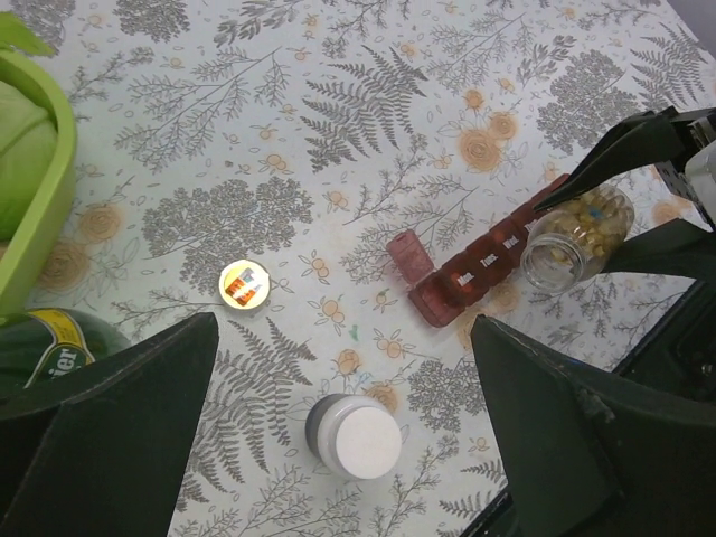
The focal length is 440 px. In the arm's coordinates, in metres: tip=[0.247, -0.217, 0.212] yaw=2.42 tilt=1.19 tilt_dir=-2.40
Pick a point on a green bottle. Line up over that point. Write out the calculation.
Green bottle: at (48, 341)
Going straight down, the gripper lands at: (282, 369)
Gap right in the image ≈ -0.113 m
Gap up in the image ≈ -0.001 m
Image right, in the arm's axes = (cos(yaw), sin(yaw)) = (cos(2.42), sin(2.42)) = (-0.751, 0.661)
Image up, in the arm's axes = (-sin(yaw), cos(yaw)) = (-0.661, -0.751)
Move = gap right × image right + gap up × image up = -0.113 × (-0.751, 0.661) + (-0.001) × (-0.661, -0.751) = (0.086, -0.074) m
New position = tip + move = (0.247, -0.217) + (0.086, -0.074) = (0.333, -0.291) m
Length of the move = √(0.086² + (-0.074)²) = 0.113 m
Lined up already (within 0.02 m)? 0.113 ≥ 0.02, so no
